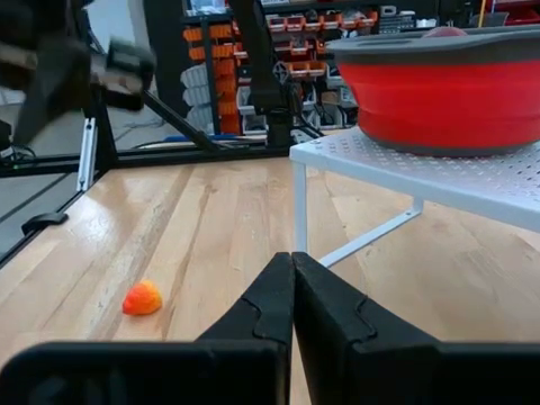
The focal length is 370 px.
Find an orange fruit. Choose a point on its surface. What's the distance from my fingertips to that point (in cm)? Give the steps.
Where the fingertips would meet: pixel (289, 267), depth ≈ 10.9 cm
Orange fruit: pixel (143, 299), depth ≈ 33.6 cm
Ahead = object depth - fingertip depth = 33.6 - 10.9 = 22.7 cm
Right of the fingertips ≈ -11.2 cm
Down from the fingertips ≈ 6.8 cm
Total distance = √(ahead² + right² + down²) = √(22.7² + (-11.2)² + 6.8²) = 26.2 cm
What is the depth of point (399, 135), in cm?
26.4
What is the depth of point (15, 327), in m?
0.340
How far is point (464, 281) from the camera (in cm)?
34.7
